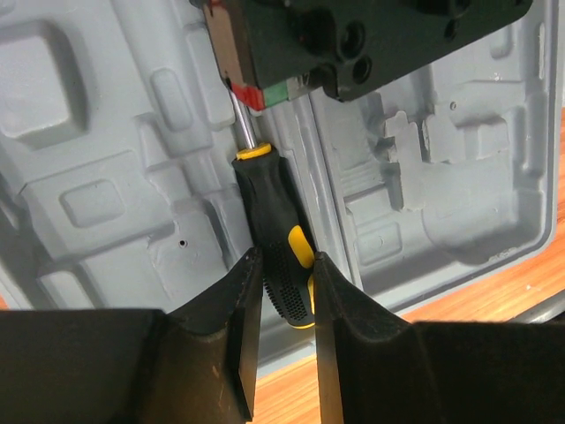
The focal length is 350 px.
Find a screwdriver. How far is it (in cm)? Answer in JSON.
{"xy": [277, 233], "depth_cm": 13.4}
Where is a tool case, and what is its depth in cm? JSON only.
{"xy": [426, 177], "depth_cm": 16.4}
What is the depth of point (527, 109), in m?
0.167
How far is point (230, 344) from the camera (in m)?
0.068
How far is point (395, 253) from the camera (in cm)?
17.6
